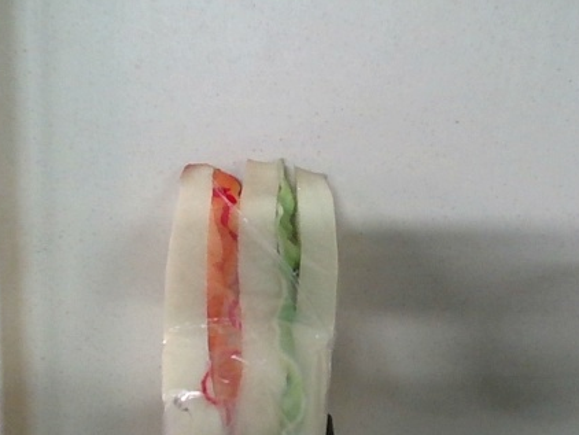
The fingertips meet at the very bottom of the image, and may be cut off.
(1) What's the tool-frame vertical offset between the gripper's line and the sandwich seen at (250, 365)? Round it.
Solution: up: 1 inch
